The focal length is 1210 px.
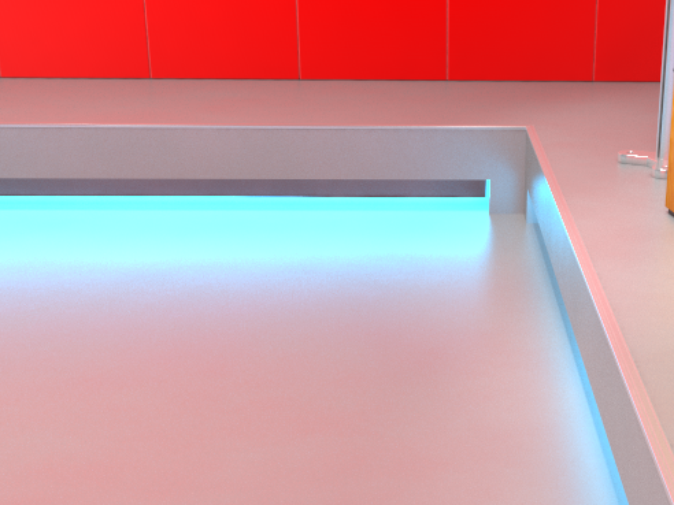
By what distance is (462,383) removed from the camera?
231cm

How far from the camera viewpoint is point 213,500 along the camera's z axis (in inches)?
74.7

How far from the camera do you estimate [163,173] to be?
3518 mm

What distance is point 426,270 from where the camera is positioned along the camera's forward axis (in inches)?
118

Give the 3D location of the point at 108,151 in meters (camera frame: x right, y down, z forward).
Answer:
(-0.63, -0.28, 3.51)

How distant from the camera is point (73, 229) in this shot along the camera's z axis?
3.41 m

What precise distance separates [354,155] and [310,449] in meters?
1.54

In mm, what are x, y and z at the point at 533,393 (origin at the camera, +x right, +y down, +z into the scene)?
(369, 264, 2252)

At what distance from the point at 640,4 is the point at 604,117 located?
2.35 ft

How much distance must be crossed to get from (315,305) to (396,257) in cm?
41

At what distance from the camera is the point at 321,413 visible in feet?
7.20

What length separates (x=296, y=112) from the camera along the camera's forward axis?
143 inches

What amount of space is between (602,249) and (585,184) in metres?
0.52

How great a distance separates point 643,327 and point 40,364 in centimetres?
122

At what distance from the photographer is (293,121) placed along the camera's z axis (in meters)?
3.52

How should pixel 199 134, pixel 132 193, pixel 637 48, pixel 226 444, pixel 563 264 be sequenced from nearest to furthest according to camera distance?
pixel 226 444, pixel 563 264, pixel 199 134, pixel 132 193, pixel 637 48

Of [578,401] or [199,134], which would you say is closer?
[578,401]

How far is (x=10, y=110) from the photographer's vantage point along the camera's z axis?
12.2 ft

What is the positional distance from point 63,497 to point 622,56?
2799 millimetres

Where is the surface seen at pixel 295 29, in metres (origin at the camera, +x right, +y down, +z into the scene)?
(-0.13, -0.74, 4.17)

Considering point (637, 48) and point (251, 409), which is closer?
point (251, 409)

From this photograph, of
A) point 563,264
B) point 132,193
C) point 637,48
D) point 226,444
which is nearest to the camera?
point 226,444

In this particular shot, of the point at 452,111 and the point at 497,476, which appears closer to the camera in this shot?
the point at 497,476
